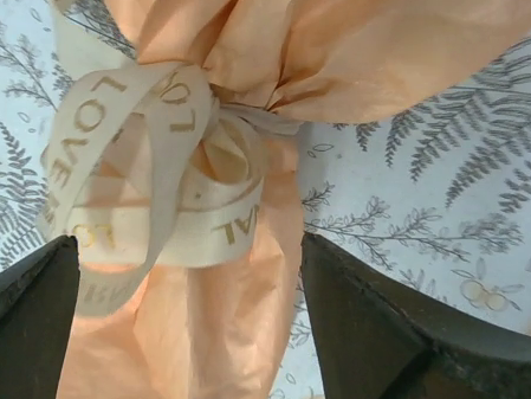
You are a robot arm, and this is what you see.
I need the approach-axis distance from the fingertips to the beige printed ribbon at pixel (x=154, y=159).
about 3 cm
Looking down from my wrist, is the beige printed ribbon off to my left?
yes
